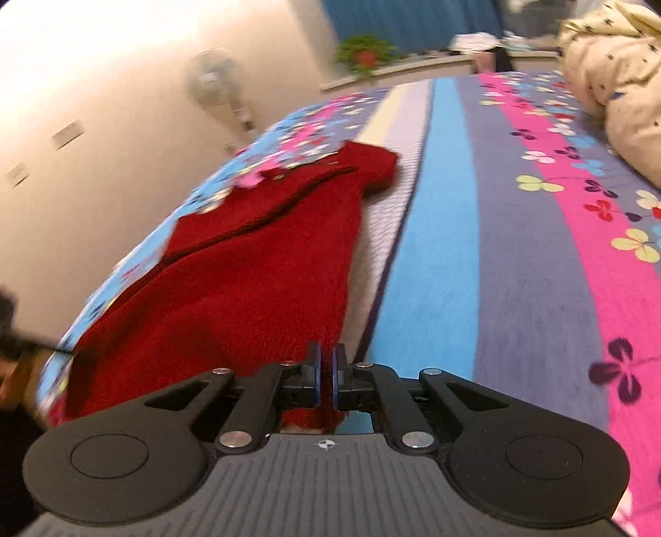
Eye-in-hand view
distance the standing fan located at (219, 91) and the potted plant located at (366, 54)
3.4 feet
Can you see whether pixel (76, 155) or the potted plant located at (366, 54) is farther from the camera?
the potted plant located at (366, 54)
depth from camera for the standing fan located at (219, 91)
5.6 feet
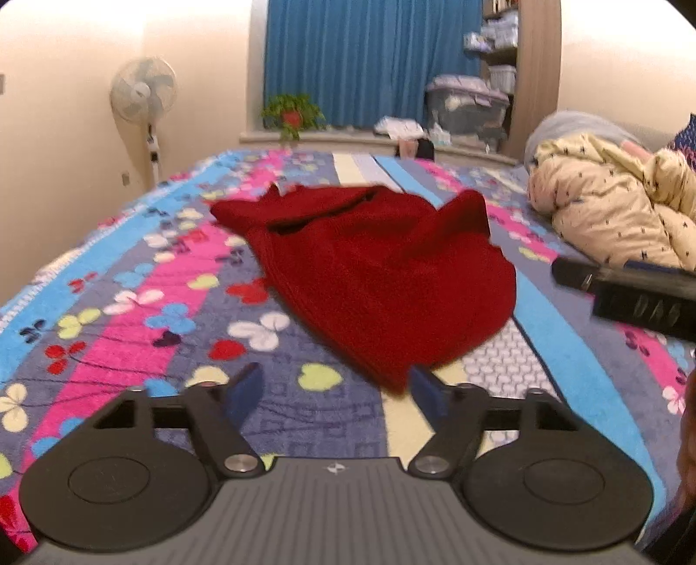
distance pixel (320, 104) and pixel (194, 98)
3.5 feet
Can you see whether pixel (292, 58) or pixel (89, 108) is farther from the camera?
pixel (292, 58)
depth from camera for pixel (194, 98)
5.4 feet
